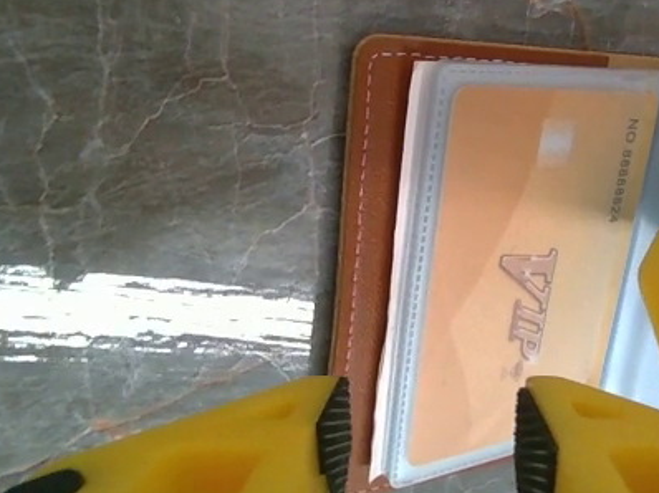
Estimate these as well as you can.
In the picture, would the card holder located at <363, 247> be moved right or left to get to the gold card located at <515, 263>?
right

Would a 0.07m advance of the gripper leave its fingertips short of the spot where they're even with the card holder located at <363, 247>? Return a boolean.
false

